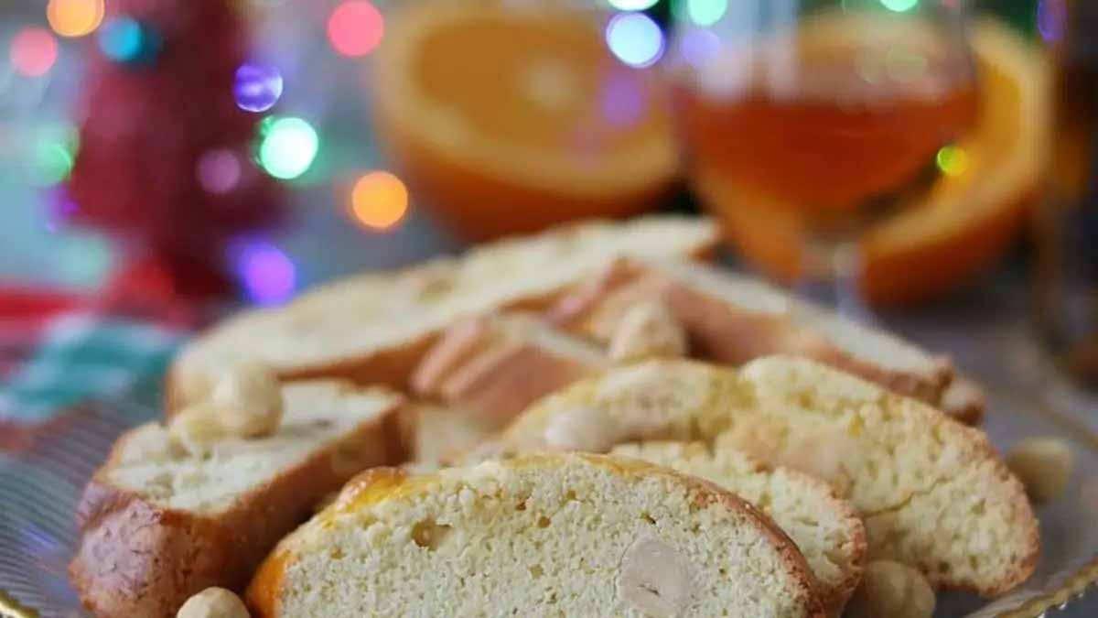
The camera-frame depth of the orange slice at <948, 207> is 49.0cm.
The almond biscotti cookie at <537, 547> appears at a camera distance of 30.1cm.
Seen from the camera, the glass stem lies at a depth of 46.7cm.
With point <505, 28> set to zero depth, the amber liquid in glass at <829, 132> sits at -12.1cm.
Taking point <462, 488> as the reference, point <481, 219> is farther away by 22.8cm.
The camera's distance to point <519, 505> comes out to 30.2cm.
